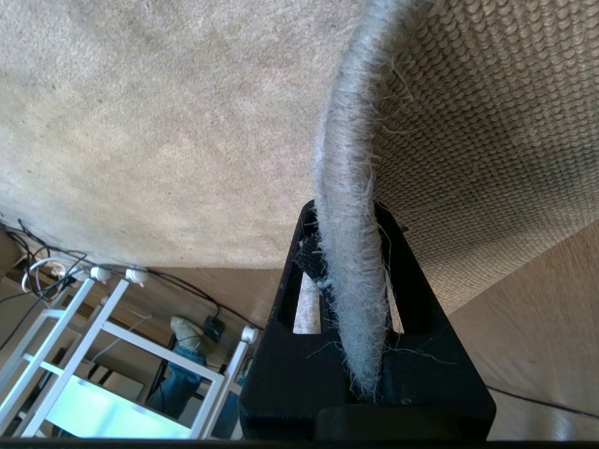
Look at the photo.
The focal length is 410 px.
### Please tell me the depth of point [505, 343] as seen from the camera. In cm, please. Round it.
66 cm

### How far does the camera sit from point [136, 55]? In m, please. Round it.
0.38 m

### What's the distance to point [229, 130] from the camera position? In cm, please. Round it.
42 cm

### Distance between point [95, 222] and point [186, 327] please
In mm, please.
714 mm

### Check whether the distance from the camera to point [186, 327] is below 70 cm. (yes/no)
No

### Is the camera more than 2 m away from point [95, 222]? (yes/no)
No

